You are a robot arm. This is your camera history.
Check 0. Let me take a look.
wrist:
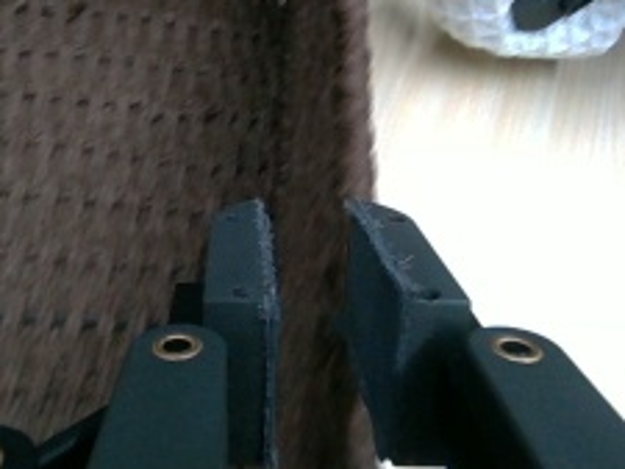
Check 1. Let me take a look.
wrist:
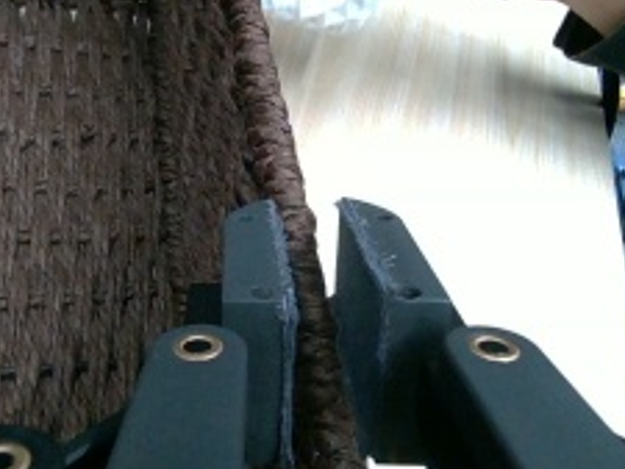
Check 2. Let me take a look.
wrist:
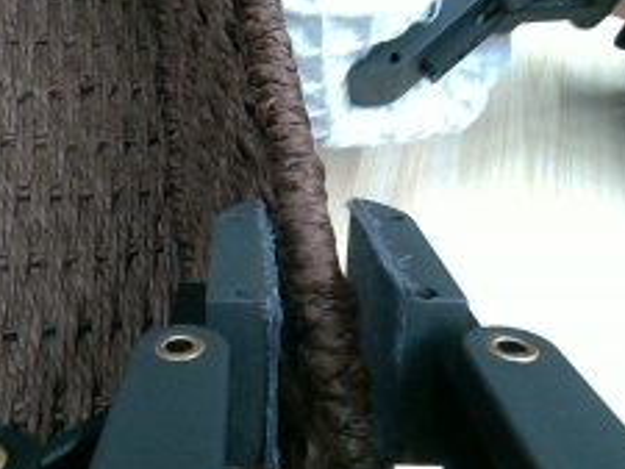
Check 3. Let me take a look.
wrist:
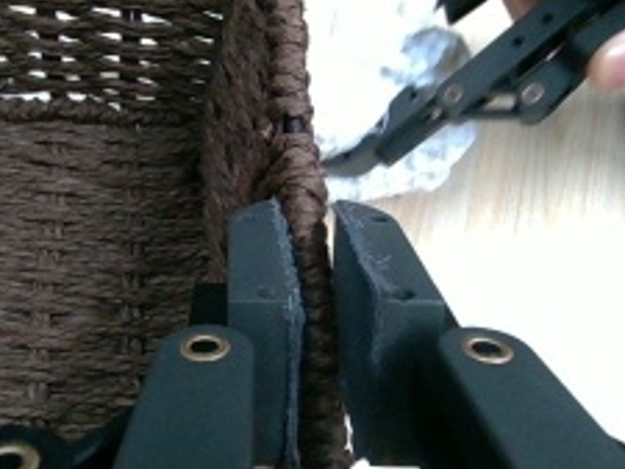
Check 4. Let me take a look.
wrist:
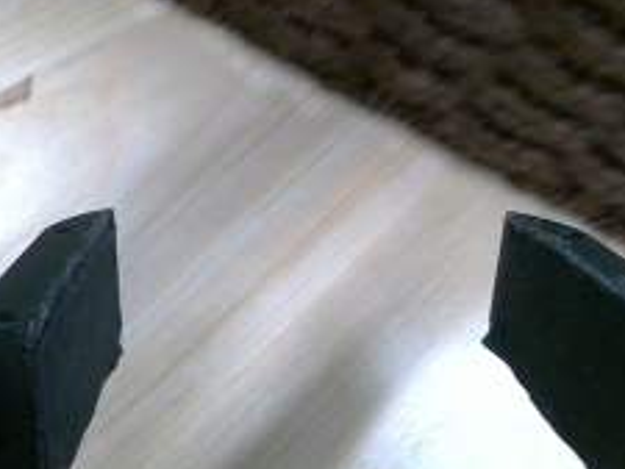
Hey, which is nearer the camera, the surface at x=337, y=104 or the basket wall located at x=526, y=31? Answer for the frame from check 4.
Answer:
It looks like the basket wall located at x=526, y=31 is nearer.
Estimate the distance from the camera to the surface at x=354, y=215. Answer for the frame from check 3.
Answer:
99 millimetres from the camera.
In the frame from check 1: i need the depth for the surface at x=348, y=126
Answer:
Around 320 millimetres.
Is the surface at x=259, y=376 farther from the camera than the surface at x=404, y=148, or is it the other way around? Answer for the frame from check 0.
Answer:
The surface at x=404, y=148, I'd say.
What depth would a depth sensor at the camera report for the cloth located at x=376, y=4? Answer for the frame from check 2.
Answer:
The cloth located at x=376, y=4 sits about 156 millimetres away.
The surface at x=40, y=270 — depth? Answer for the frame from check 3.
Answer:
Roughly 207 millimetres.
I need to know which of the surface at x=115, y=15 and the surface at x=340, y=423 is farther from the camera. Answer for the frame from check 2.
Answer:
The surface at x=115, y=15 lies farther out.
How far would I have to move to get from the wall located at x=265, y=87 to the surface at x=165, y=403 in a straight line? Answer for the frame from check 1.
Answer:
86 millimetres
